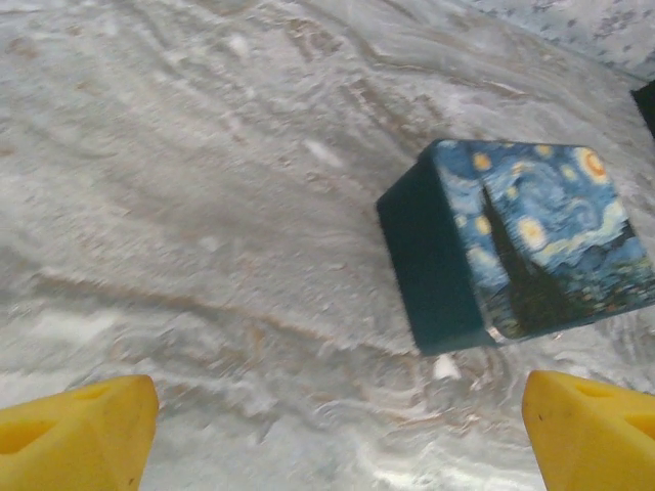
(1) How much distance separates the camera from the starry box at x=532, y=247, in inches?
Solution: 9.7 inches.
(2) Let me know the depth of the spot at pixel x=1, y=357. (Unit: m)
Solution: 0.187 metres.
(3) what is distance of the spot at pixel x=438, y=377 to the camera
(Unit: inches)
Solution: 10.8 inches.
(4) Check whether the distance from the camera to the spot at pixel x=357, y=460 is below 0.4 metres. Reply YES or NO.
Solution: YES.
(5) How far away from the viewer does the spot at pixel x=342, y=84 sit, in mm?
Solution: 343 millimetres.
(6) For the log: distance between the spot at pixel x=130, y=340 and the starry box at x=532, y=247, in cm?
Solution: 23.8 centimetres.
